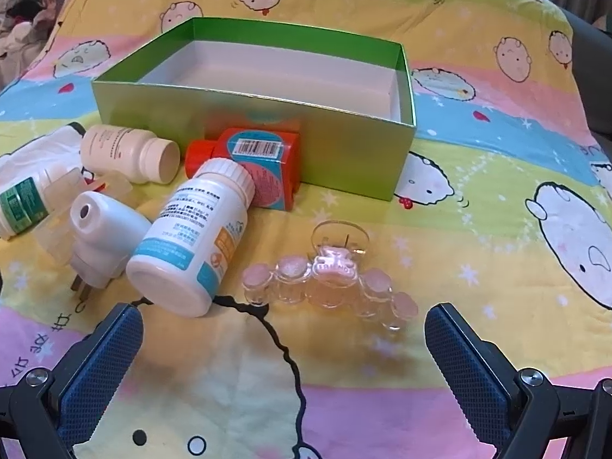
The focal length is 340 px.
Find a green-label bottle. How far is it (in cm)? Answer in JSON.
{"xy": [18, 203], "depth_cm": 20.7}
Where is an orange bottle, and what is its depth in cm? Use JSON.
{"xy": [255, 161], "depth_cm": 22.0}
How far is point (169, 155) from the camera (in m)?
0.254
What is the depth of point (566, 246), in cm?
23.1
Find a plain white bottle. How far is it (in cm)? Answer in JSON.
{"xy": [127, 151], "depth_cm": 24.3}
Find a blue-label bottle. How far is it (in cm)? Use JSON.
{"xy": [193, 241], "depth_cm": 17.1}
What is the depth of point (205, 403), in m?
0.149
